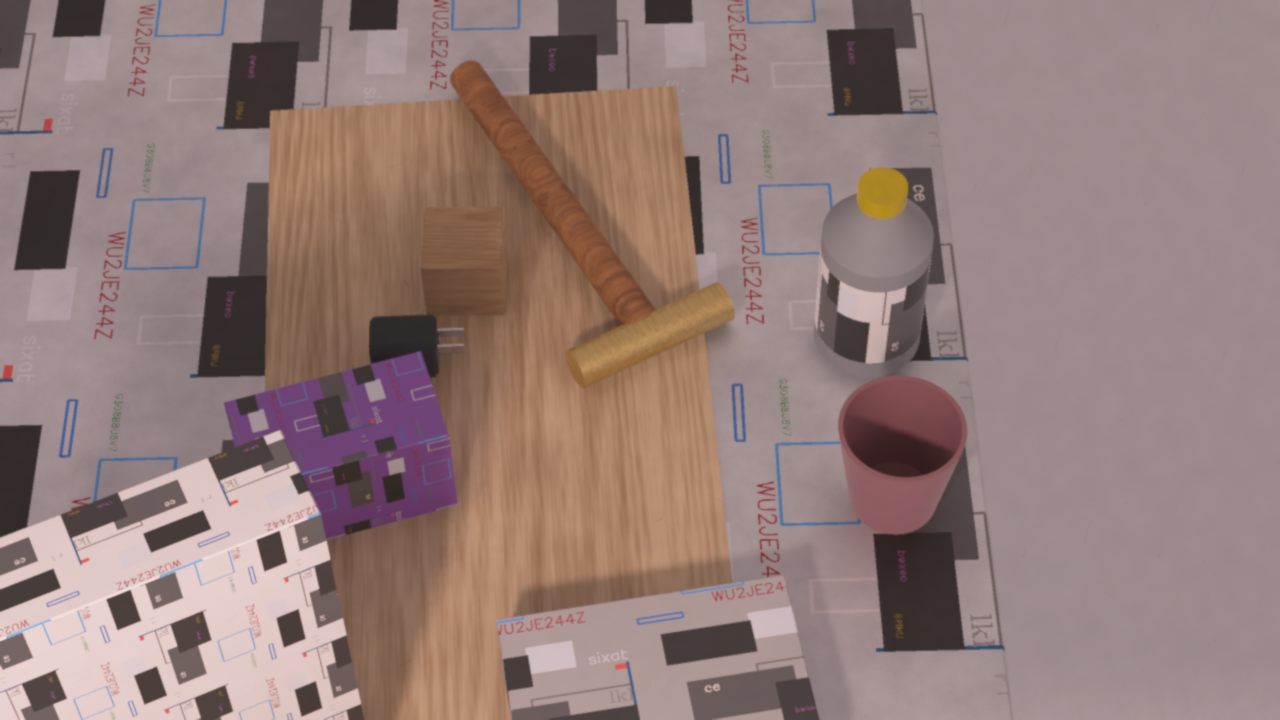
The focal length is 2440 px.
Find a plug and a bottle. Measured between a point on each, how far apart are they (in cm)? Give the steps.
Plug: at (411, 339), depth: about 153.2 cm
Bottle: at (873, 277), depth: about 147.5 cm
Gap across the image: about 28.7 cm
Depth gap = 153.2 - 147.5 = 5.7 cm
Straight-line distance = sqrt(gap across the image^2 + depth gap^2) = sqrt(28.7^2 + 5.7^2) = 29.3 cm
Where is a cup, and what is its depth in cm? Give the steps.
Position in the image: (899, 445)
Opposite edges: (893, 376), (919, 527)
Span in pixels = sqrt((919 - 893)^2 + (527 - 376)^2) = 153 px
Physical span: about 9.3 cm
Depth = focal length * physical span / span in pixels = 2440 * 9.3 / 153 = 148.3 cm
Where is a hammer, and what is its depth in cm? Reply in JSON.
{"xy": [589, 248], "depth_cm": 158.8}
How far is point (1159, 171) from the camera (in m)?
2.851
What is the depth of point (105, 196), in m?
1.652
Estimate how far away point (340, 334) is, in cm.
158.0
